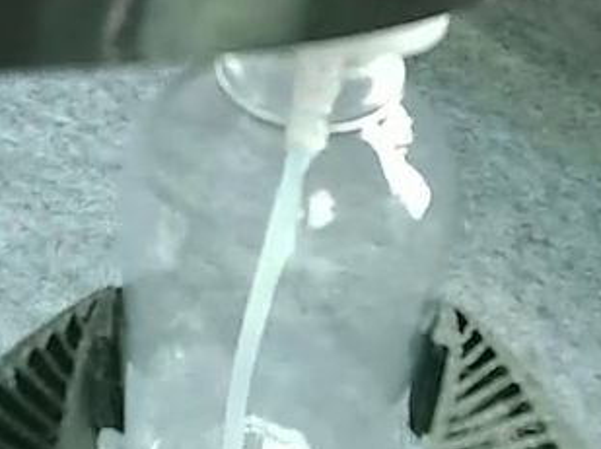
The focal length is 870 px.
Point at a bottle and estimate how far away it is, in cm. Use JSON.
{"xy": [290, 191], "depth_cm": 9.9}
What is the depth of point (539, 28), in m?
0.404
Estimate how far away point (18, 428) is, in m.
0.099
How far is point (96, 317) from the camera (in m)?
0.123
